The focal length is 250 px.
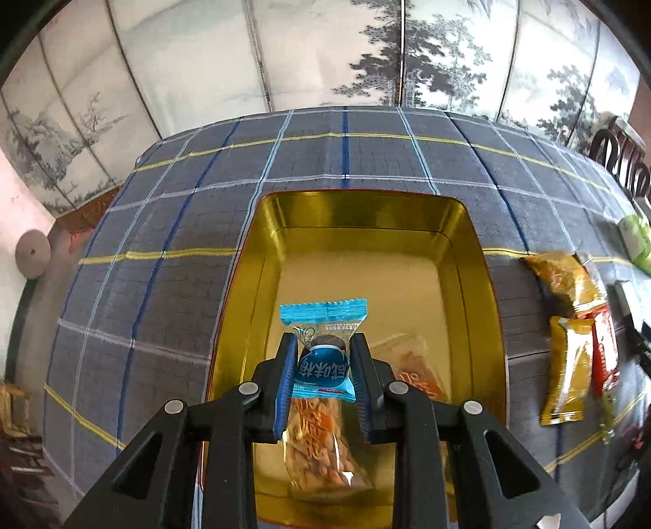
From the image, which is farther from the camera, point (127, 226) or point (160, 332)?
point (127, 226)

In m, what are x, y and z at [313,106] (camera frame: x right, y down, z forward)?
(-0.040, -0.643, 0.791)

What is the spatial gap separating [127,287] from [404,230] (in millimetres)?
314

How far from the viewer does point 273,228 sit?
0.225 m

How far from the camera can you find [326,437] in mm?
128

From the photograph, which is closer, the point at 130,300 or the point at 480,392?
the point at 480,392

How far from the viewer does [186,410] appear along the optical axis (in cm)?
6.3

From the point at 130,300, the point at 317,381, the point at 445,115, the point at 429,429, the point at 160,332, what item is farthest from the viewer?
the point at 445,115

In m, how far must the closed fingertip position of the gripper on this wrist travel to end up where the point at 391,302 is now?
0.090

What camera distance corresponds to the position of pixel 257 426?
0.064m

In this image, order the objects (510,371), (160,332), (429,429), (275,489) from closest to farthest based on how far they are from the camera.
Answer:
1. (429,429)
2. (275,489)
3. (510,371)
4. (160,332)

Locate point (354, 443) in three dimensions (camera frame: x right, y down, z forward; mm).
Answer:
(21, 116, 147)

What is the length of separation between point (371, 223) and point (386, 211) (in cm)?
2.0

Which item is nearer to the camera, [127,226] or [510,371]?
[510,371]

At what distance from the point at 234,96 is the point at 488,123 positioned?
2.801ft

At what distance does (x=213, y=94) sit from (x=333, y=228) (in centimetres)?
90.6

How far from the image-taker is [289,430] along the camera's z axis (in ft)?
0.447

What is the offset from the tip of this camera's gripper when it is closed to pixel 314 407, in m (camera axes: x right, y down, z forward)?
(-0.006, 0.046, 0.009)

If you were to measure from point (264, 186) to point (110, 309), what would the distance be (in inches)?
9.68

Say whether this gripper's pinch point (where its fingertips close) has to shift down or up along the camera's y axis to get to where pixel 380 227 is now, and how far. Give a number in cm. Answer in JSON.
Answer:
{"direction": "up", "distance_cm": 8.2}

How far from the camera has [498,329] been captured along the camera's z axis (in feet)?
0.424

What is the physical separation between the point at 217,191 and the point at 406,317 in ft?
0.887

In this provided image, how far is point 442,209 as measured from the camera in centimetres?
19.6

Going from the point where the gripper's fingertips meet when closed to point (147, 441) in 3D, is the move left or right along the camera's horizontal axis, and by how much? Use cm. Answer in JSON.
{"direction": "left", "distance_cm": 5.0}

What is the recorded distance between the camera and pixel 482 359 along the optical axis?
0.145 metres

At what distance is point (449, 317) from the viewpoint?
188mm

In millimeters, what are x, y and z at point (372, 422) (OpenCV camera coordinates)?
(15, 44, 66)
